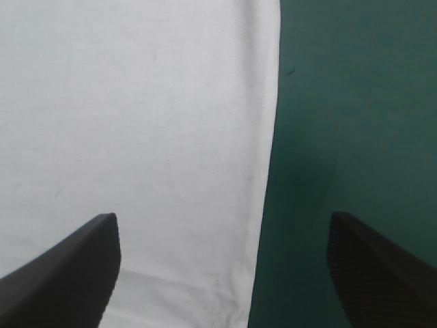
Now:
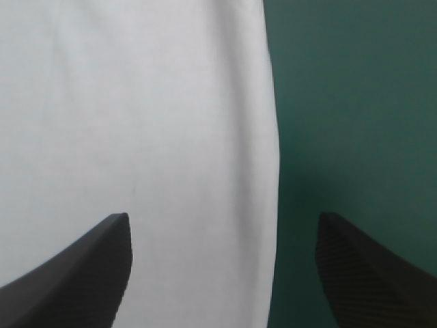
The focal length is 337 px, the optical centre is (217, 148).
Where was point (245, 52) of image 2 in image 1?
out of view
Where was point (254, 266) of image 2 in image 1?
[263, 115]
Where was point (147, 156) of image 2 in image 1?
[170, 24]
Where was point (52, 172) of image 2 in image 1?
[88, 43]
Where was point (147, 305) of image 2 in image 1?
[172, 153]
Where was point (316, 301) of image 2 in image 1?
[316, 141]
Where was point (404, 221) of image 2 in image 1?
[391, 67]
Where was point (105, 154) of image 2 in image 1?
[134, 24]
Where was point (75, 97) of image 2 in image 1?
out of view
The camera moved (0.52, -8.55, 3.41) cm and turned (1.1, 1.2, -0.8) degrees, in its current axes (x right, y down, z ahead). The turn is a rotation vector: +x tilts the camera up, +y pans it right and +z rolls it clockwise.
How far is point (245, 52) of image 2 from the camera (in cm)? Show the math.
Same point in image 1: out of view, so can't triangulate
Depth by eye ≈ 19.1 cm
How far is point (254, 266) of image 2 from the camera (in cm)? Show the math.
Same point in image 1: (263, 115)
Lens distortion: small
With the camera's turn undone = (263, 115) rotated by (-1.1, -1.2, 0.8) degrees = (256, 122)
Disparity in y = 122 − 266 = -144 px
Pixels from centre = 122 − 148 = -26 px
Depth = (focal length × move down − pixels from centre × move ahead) / disparity = (337 × (-8.55) − (-26) × 3.41) / (-144) = (-2881.35 − (-88.66)) / (-144) = -2792.69 / (-144) = 19.4 cm
